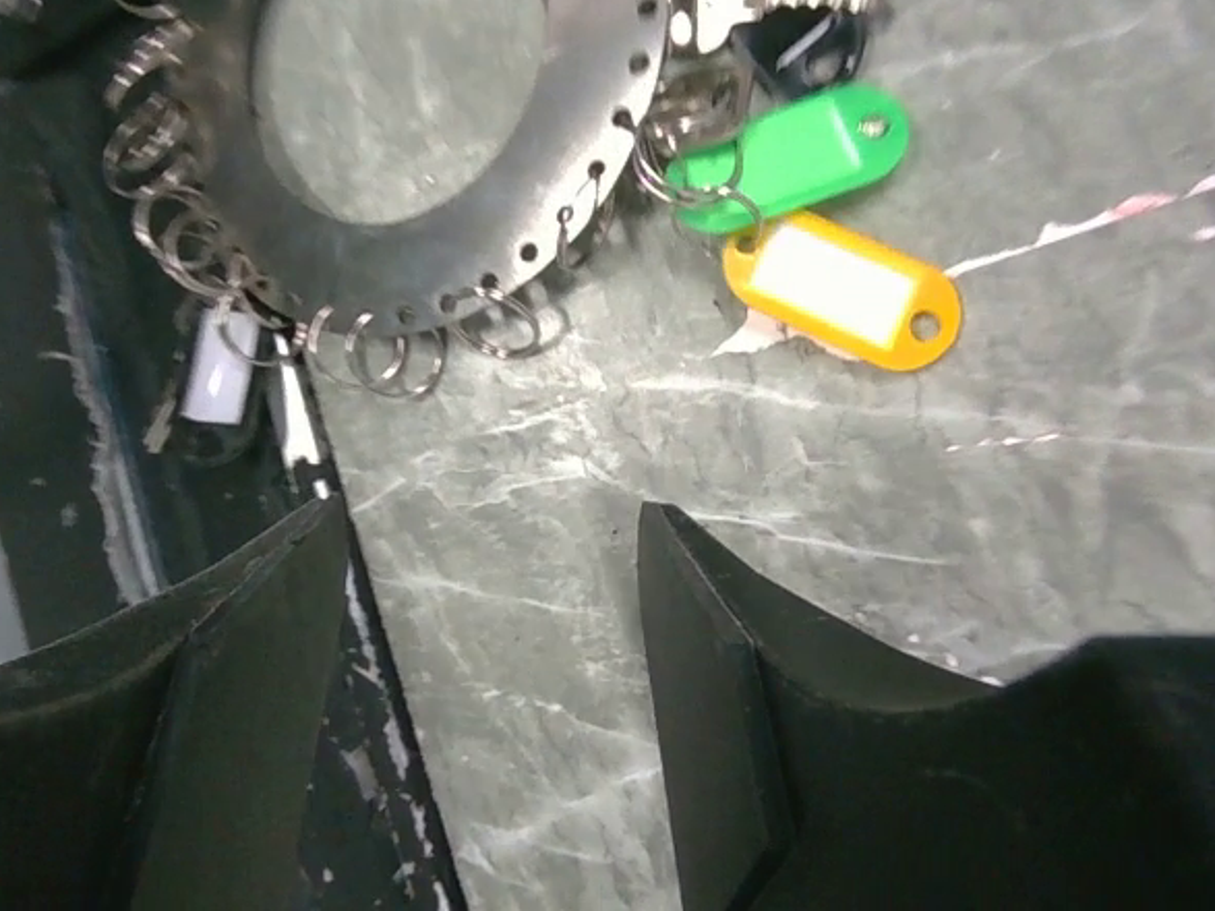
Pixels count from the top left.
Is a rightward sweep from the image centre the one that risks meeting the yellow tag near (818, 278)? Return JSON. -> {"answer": "yes"}
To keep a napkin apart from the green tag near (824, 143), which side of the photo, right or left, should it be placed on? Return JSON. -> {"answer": "left"}
